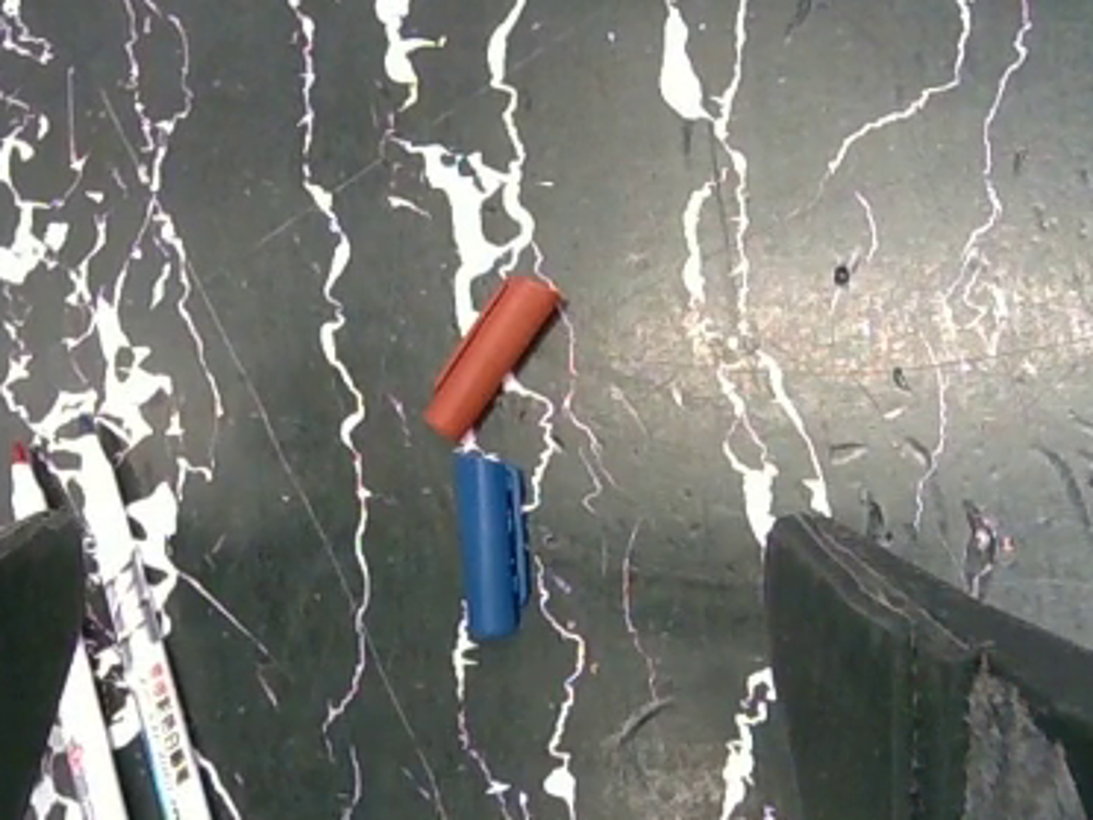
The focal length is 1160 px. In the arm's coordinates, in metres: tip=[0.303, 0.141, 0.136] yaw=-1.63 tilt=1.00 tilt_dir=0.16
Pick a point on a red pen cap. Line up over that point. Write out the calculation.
Red pen cap: pixel (503, 333)
Spot straight below the gripper: (605, 522)
Error right in the image: about -0.021 m
Error up in the image: about 0.043 m
Image right, in the arm's axes = (cos(yaw), sin(yaw)) = (cos(-1.63), sin(-1.63)) = (-0.059, -0.998)
Image up, in the arm's axes = (-sin(yaw), cos(yaw)) = (0.998, -0.059)
Move = error right * image right + error up * image up = -0.021 * (-0.059, -0.998) + 0.043 * (0.998, -0.059) = (0.044, 0.018) m
Target = tip + move = (0.303, 0.141) + (0.044, 0.018) = (0.347, 0.159) m
Length of the move = sqrt(0.044^2 + 0.018^2) = 0.048 m
Lined up before the move (within 0.02 m)? 0.048 >= 0.02, so no
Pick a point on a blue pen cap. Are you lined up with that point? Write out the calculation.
Blue pen cap: pixel (492, 489)
Spot straight below the gripper: (605, 522)
Error right in the image: about -0.024 m
Error up in the image: about 0.008 m
Image right, in the arm's axes = (cos(yaw), sin(yaw)) = (cos(-1.63), sin(-1.63)) = (-0.059, -0.998)
Image up, in the arm's axes = (-sin(yaw), cos(yaw)) = (0.998, -0.059)
Move = error right * image right + error up * image up = -0.024 * (-0.059, -0.998) + 0.008 * (0.998, -0.059) = (0.009, 0.023) m
Target = tip + move = (0.303, 0.141) + (0.009, 0.023) = (0.312, 0.164) m
Length of the move = sqrt(0.009^2 + 0.023^2) = 0.025 m
Lined up (within 0.02 m)? 0.025 >= 0.02, so no
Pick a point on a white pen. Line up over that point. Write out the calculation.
White pen: pixel (113, 548)
Spot straight below the gripper: (605, 522)
Error right in the image: about -0.125 m
Error up in the image: about -0.006 m
Image right, in the arm's axes = (cos(yaw), sin(yaw)) = (cos(-1.63), sin(-1.63)) = (-0.059, -0.998)
Image up, in the arm's axes = (-sin(yaw), cos(yaw)) = (0.998, -0.059)
Move = error right * image right + error up * image up = -0.125 * (-0.059, -0.998) + (-0.006) * (0.998, -0.059) = (0.001, 0.125) m
Target = tip + move = (0.303, 0.141) + (0.001, 0.125) = (0.304, 0.266) m
Length of the move = sqrt(0.001^2 + 0.125^2) = 0.125 m
Lined up before the move (within 0.02 m)? 0.125 >= 0.02, so no
